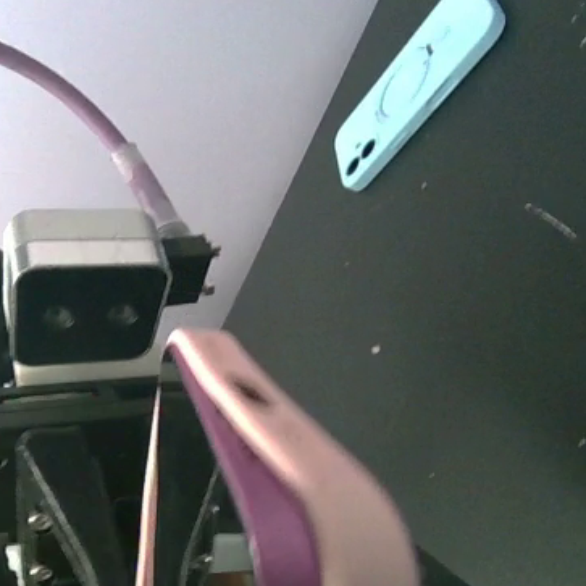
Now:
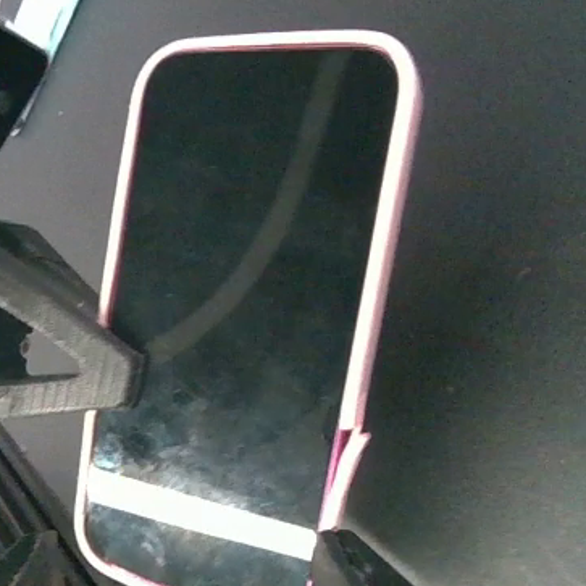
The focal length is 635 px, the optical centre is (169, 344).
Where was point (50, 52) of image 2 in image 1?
[421, 118]
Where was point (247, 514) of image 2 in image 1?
out of view
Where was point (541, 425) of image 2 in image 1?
out of view
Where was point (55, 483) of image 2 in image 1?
hidden
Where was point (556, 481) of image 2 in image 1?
out of view
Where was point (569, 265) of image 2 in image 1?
out of view
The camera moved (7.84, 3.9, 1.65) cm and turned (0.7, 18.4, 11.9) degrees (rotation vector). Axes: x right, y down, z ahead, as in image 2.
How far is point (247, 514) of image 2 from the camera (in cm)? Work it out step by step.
Same point in image 1: out of view, so can't triangulate
Estimated depth ≈ 15.6 cm
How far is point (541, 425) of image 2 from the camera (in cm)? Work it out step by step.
Same point in image 1: out of view, so can't triangulate
Estimated depth ≈ 16.0 cm
